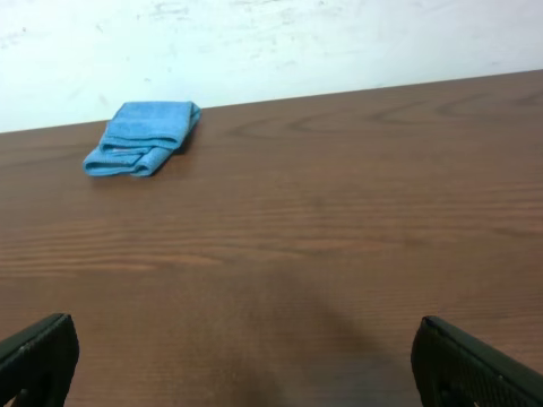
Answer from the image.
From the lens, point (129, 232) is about 14.7 inches away.
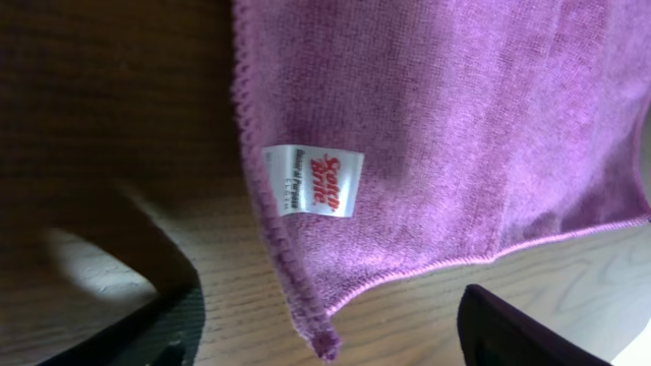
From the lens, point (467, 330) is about 3.5 inches away.
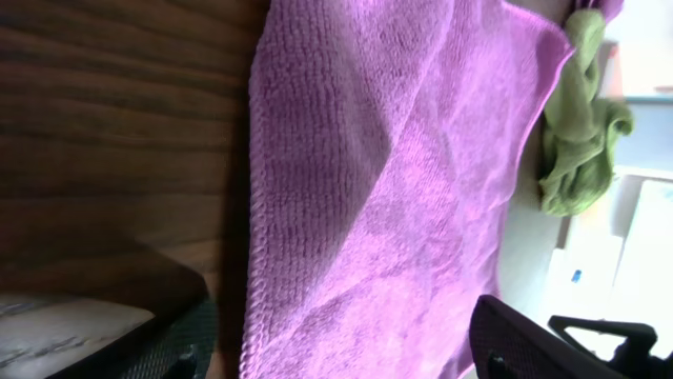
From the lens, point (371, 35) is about 4.6 inches away.
